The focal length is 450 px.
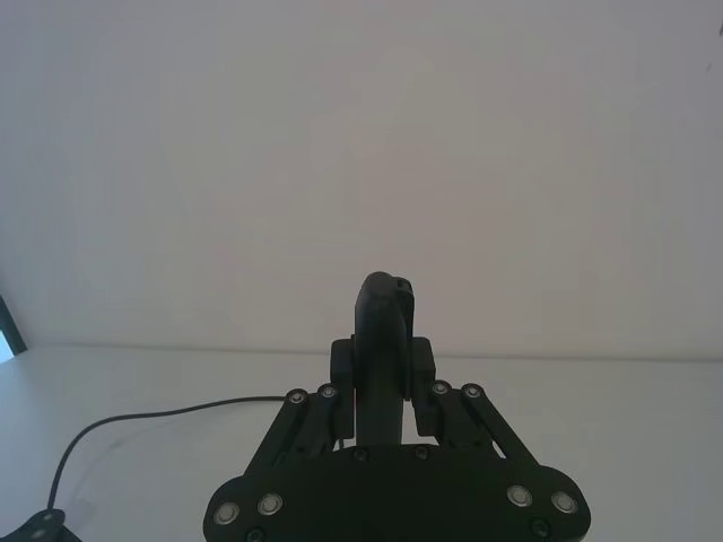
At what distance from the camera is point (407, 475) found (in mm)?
107

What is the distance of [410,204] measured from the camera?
502 millimetres

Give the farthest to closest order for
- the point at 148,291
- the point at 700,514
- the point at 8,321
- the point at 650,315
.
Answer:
1. the point at 8,321
2. the point at 148,291
3. the point at 650,315
4. the point at 700,514

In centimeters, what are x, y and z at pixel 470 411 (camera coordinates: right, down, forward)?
(3.4, 4.5, 14.3)

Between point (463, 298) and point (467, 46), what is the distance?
0.274 metres

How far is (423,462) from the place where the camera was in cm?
11.1

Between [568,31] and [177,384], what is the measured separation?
58.5cm

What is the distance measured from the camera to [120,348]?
678mm

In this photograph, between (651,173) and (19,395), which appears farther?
(19,395)

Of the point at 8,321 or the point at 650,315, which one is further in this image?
the point at 8,321

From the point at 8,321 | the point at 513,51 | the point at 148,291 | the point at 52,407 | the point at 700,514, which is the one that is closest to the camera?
the point at 700,514

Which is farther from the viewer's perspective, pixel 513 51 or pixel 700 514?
pixel 513 51

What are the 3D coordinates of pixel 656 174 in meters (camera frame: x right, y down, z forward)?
(0.284, -0.094, 0.426)

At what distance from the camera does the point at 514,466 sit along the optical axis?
0.109 meters

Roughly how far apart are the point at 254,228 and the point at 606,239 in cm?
40.8

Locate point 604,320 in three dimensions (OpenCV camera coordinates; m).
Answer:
(0.273, 0.056, 0.499)

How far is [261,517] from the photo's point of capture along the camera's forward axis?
95 millimetres

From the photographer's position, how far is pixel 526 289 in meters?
0.510

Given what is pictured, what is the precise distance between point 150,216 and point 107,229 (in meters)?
0.082

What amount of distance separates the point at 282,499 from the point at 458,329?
0.472 metres

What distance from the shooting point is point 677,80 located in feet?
1.293

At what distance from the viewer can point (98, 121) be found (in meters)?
0.557

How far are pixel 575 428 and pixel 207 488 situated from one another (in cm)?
34.3
